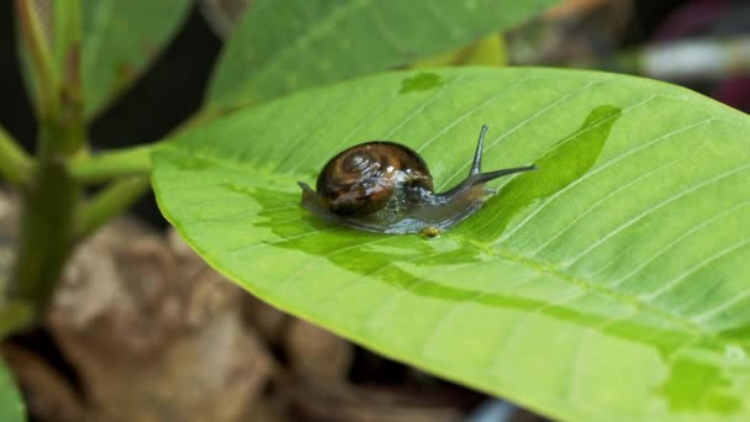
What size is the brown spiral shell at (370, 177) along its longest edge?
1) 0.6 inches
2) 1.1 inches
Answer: 1) 0.6 inches
